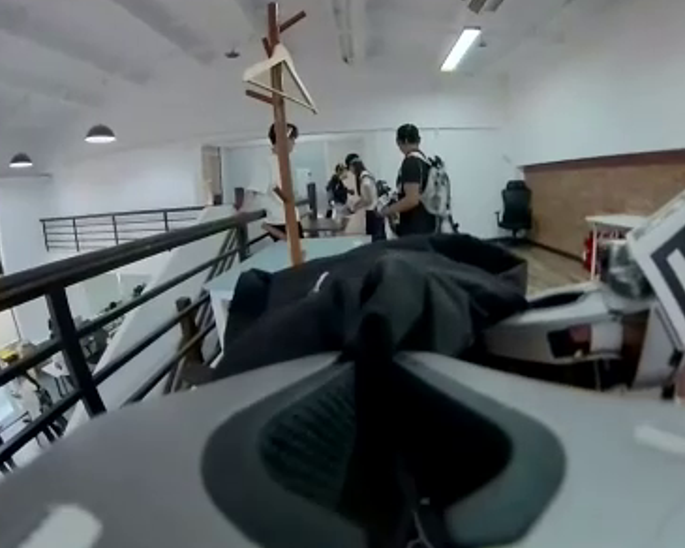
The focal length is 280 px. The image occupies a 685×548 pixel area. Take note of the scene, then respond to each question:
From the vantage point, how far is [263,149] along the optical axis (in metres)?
5.549

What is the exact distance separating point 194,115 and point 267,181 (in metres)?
3.683

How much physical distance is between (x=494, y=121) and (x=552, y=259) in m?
2.737

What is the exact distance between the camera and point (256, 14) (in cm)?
270.9

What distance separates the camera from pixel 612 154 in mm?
2276

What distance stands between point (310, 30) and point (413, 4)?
1.707m

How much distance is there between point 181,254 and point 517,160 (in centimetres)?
565.5

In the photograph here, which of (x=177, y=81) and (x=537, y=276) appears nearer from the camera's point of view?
(x=537, y=276)

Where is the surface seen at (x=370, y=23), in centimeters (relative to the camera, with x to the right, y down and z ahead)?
(32.6, -347.2, 297.2)

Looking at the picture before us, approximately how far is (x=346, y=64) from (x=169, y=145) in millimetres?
3750

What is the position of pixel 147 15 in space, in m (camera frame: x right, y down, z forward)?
(-2.741, -3.198, 2.404)

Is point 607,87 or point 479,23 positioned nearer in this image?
point 607,87

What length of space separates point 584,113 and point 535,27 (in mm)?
1328

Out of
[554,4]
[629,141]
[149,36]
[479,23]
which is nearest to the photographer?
[554,4]

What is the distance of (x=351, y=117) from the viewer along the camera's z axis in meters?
4.448

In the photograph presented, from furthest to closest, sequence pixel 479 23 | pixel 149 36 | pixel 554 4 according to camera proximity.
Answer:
pixel 149 36 → pixel 479 23 → pixel 554 4

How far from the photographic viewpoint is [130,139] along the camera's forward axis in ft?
15.478

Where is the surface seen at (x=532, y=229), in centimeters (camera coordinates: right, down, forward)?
(339.0, -67.6, 439.6)

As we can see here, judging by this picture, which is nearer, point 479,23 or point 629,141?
point 629,141

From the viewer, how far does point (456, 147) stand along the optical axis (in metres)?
4.448

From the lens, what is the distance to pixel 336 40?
342.7 centimetres

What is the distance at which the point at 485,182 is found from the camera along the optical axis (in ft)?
15.075

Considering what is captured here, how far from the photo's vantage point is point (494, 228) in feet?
15.796
